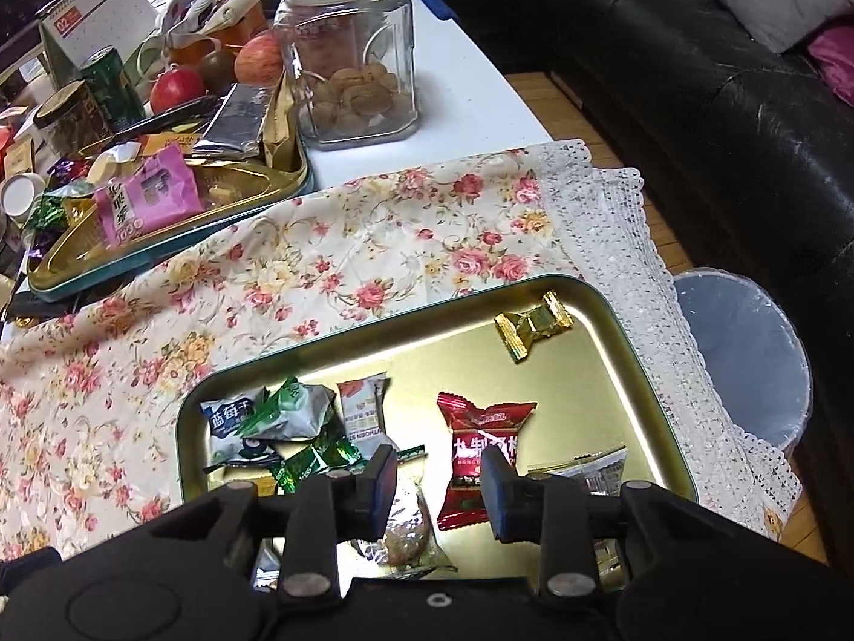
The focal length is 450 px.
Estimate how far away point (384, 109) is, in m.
0.407
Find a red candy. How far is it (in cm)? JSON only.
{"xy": [476, 428], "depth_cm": 26.6}
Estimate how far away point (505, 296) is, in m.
0.318
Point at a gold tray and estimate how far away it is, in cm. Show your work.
Pixel: (586, 381)
Opposite edges: (427, 307), (438, 509)
Size in pixels = √((438 - 427)² + (509 - 307)²) = 202 px
True size ≈ 13.6 cm
Depth = focal length · true size / size in pixels = 450 · 13.6 / 202 = 30.3 cm
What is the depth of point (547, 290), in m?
0.324
